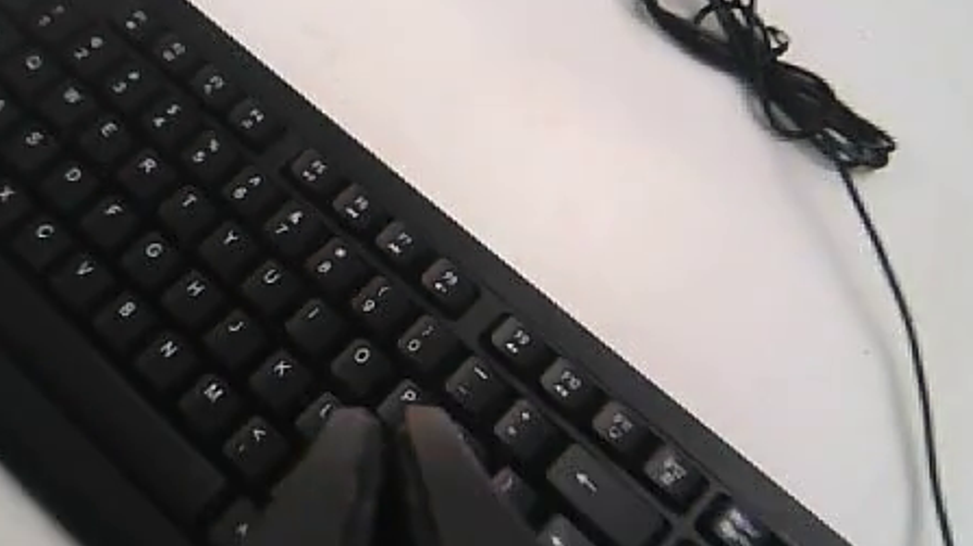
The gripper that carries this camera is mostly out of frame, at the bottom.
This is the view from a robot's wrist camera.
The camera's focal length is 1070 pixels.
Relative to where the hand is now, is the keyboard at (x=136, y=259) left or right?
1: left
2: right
1
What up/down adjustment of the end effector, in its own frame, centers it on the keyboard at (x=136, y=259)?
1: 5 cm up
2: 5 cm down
2
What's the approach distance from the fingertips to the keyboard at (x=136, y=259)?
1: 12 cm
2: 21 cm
2
